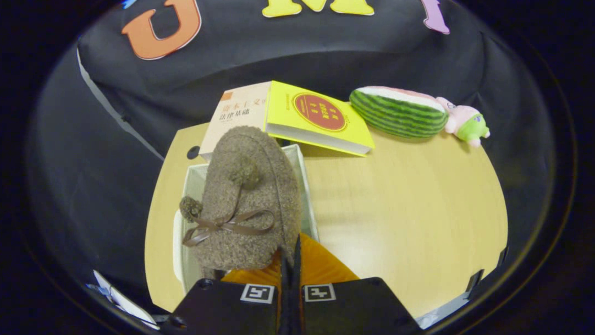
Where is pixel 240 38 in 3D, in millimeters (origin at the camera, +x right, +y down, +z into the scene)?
(-172, -463, 381)

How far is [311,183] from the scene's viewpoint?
40.3 cm

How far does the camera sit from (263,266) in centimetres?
9.4

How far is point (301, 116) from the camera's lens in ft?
1.131

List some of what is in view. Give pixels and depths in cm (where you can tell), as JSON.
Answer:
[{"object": "yellow book", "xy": [317, 119], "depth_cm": 36.1}, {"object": "cream book", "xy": [237, 113], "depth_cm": 40.4}, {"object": "white storage box", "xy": [307, 196]}, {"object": "brown fuzzy shoe", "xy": [248, 201], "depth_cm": 11.7}, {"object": "watermelon plush", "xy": [399, 110], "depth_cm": 35.2}, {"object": "wooden table", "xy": [411, 207], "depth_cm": 33.1}]

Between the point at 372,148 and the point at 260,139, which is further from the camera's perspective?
the point at 372,148

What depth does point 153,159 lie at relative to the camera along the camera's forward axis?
68.8cm

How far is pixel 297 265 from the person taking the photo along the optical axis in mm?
94

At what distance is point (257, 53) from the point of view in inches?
17.25

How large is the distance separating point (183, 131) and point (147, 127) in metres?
0.281

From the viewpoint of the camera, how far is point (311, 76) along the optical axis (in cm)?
53.3

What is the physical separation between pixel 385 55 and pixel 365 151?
0.436 meters

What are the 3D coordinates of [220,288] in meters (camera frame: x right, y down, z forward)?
(-0.036, 0.067, 0.058)

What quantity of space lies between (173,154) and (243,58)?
0.461m

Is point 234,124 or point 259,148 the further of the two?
point 234,124

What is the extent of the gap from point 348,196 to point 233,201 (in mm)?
305

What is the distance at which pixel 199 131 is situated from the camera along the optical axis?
1.921 feet

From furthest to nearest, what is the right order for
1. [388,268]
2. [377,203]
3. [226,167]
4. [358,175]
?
[358,175], [377,203], [388,268], [226,167]
